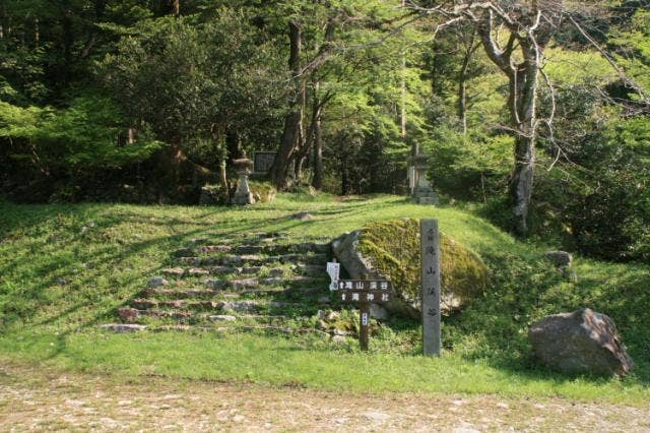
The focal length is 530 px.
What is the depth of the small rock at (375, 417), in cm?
600.8
